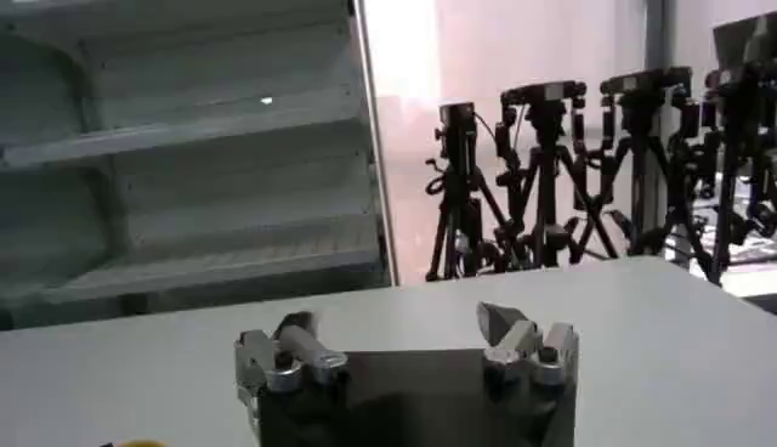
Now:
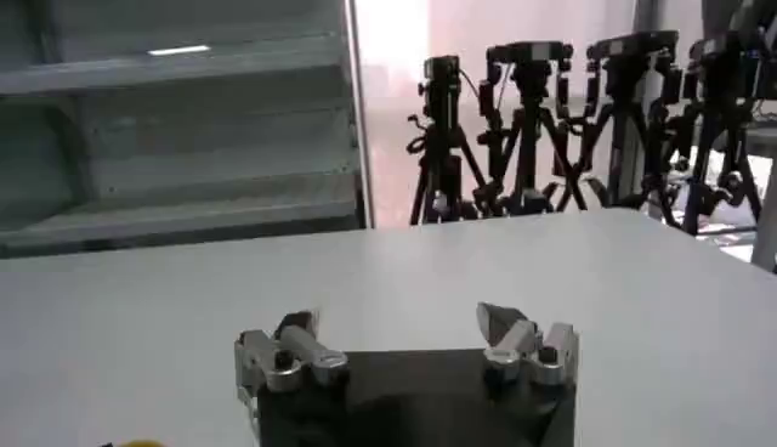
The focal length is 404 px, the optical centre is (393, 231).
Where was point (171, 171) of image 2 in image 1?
[199, 222]
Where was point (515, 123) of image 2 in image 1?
[532, 161]
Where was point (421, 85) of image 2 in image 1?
[438, 130]
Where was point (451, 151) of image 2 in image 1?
[470, 194]
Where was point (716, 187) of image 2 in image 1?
[746, 217]
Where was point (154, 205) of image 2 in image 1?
[183, 257]
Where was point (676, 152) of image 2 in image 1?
[700, 180]
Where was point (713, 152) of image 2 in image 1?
[739, 180]
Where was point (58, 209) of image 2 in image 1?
[94, 263]
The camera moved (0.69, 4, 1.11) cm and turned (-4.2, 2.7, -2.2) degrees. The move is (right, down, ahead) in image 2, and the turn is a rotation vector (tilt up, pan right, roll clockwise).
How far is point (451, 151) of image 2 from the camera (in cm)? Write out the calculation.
Match in image 1: (470, 194)
Lens distortion: small
Without the rotation = (470, 194) rotated by (4.2, -2.7, 2.2) degrees = (453, 167)
Disparity in y = 167 - 151 = 16 px
Pixels from centre = 167 - 231 = -64 px
Depth = (focal length × move down - pixels from centre × move ahead) / disparity = (404 × 4 - (-64) × 1.11) / 16 = (1616 - (-71.04)) / 16 = 1687.04 / 16 = 105.4 cm
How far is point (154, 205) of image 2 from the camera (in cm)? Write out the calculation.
Match in image 1: (183, 257)
Lens distortion: small
Without the rotation = (183, 257) rotated by (4.2, -2.7, 2.2) degrees = (158, 219)
Disparity in y = 219 - 205 = 14 px
Pixels from centre = 219 - 231 = -12 px
Depth = (focal length × move down - pixels from centre × move ahead) / disparity = (404 × 4 - (-12) × 1.11) / 14 = (1616 - (-13.32)) / 14 = 1629.32 / 14 = 116.4 cm
